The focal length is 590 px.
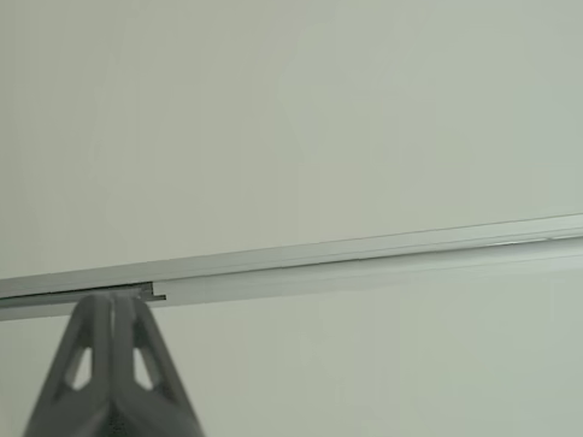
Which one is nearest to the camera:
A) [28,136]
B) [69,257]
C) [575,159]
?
[28,136]

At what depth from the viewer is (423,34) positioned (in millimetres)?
680

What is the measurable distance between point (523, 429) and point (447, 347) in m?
0.16

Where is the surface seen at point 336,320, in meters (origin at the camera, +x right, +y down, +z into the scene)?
(0.054, 0.129, 0.771)

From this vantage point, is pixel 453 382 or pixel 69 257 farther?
pixel 453 382

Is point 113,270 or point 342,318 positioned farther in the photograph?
point 342,318

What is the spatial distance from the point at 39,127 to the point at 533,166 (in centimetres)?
54.5

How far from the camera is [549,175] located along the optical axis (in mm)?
745

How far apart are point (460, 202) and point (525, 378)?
0.25 meters

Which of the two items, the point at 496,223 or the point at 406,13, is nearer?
the point at 406,13

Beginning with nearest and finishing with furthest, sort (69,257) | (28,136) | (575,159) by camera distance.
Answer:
(28,136)
(69,257)
(575,159)

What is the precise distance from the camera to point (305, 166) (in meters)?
0.70

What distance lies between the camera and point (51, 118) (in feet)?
2.05

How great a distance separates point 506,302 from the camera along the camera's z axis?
0.78m

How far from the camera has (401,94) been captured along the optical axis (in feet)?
2.27

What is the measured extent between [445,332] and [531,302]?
10.1cm

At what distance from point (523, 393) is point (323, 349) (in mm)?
252

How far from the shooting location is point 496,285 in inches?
30.31

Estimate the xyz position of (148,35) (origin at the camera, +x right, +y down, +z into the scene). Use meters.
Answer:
(-0.148, -0.193, 0.620)

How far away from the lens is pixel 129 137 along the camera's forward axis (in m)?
0.65

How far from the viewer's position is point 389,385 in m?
0.80

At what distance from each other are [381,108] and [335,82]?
59 millimetres

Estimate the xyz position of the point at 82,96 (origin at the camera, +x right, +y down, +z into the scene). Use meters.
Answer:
(-0.225, -0.136, 0.624)
